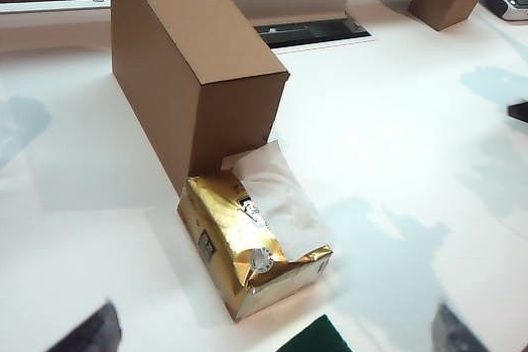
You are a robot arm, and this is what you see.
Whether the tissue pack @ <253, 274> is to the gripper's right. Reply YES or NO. NO
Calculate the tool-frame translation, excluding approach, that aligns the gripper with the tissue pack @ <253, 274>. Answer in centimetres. 5.1 cm left, 22.4 cm down
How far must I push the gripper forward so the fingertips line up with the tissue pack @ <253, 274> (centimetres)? 23.1 cm
